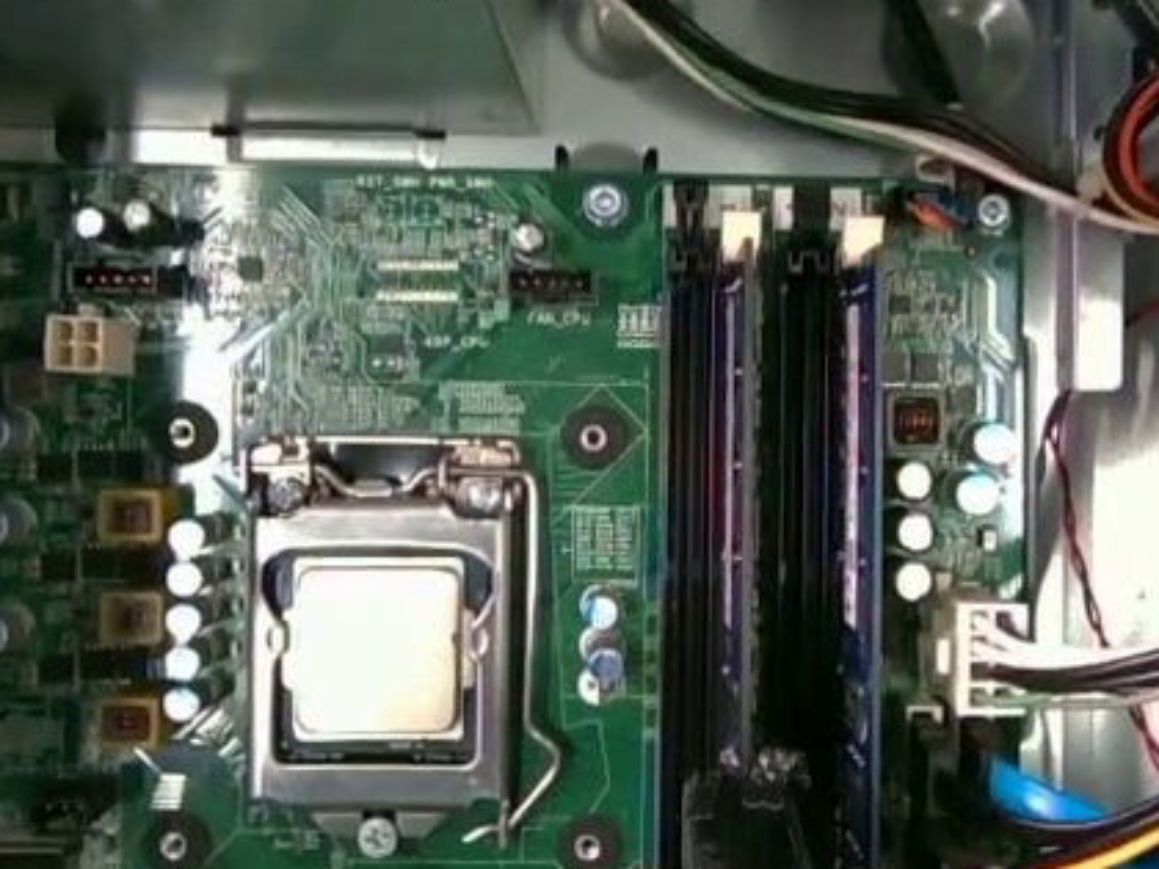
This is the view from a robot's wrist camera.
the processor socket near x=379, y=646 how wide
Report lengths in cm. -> 3.1 centimetres
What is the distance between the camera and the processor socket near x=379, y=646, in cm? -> Roughly 19.4 centimetres from the viewpoint.
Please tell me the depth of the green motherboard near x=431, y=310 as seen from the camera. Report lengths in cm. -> Estimated at 20.2 centimetres.
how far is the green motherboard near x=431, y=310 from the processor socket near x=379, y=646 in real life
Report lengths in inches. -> Looks like 2.4 inches.
